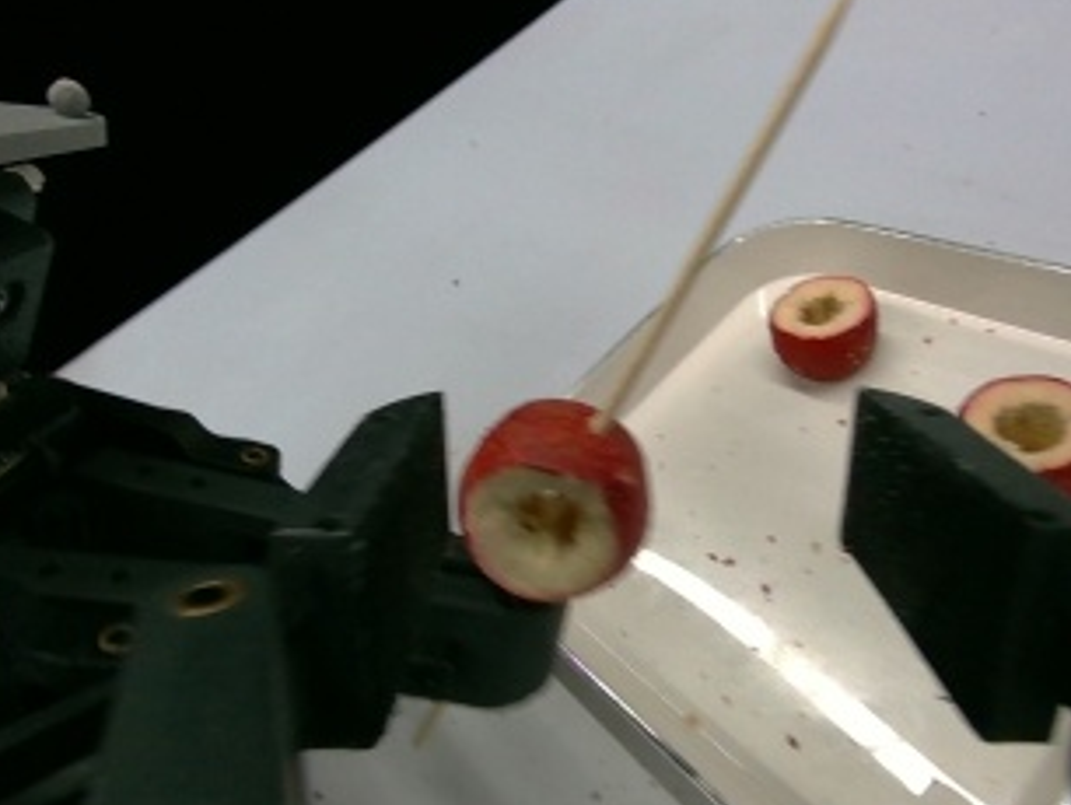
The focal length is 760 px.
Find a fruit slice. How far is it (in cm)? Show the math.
Location: (554, 509)
Opposite edges: (553, 400), (553, 600)
Size in pixels = 600 - 400 = 200 px
True size ~ 3.1 cm
Distance from the camera = focal length * true size / size in pixels = 760 * 3.1 / 200 = 11.8 cm
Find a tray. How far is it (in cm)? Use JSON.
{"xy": [740, 645], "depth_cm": 17.0}
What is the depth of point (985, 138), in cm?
26.3
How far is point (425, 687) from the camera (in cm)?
12.5
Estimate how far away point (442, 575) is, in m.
0.124
